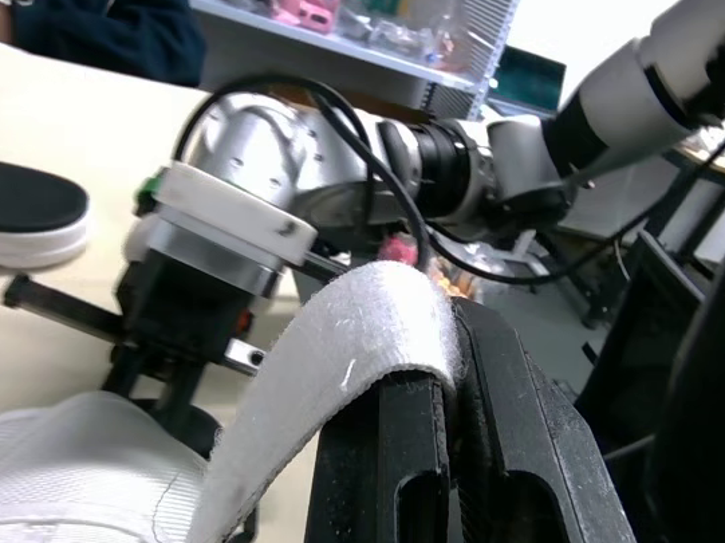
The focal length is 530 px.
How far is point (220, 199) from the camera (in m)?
0.177
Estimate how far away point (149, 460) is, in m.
0.172
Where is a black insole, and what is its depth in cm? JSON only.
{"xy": [56, 200], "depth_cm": 33.2}
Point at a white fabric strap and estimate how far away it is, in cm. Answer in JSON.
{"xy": [381, 321], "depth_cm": 7.0}
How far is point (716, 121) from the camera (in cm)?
27.0
